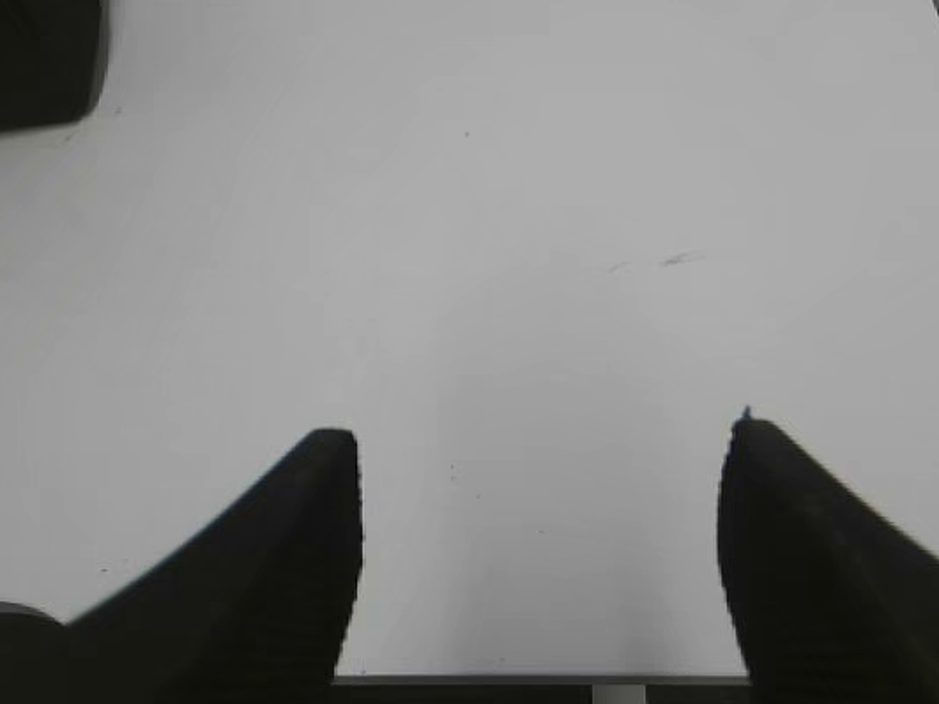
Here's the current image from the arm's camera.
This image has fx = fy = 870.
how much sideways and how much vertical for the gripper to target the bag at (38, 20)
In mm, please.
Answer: left: 188 millimeters and up: 38 millimeters
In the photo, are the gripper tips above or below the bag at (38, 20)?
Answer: below
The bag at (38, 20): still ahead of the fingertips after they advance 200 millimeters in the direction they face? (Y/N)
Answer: Y
